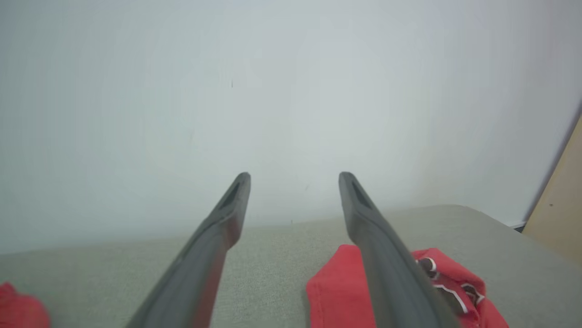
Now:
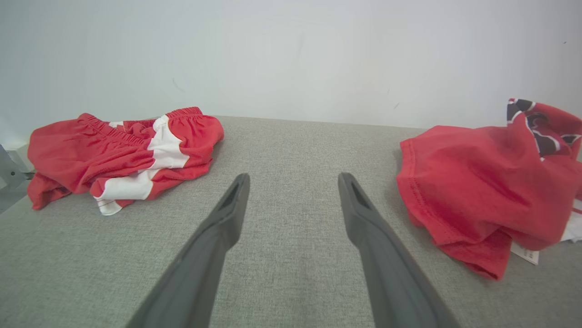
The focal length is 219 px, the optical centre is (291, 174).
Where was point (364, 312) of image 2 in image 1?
out of view
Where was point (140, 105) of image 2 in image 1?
out of view
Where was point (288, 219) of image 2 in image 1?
out of view
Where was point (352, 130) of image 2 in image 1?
[253, 255]
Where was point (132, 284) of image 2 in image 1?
out of view
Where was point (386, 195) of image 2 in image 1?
out of view
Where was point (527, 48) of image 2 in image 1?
[401, 135]
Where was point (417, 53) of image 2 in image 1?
[313, 145]
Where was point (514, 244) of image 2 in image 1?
out of view
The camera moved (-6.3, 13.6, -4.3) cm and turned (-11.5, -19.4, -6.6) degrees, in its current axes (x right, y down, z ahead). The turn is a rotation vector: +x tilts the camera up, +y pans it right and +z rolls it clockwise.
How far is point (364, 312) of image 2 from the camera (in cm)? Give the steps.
Same point in image 1: out of view, so can't triangulate
Depth by eye: about 16.0 cm
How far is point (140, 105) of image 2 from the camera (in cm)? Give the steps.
Same point in image 1: out of view, so can't triangulate
Depth by eye: about 61.1 cm
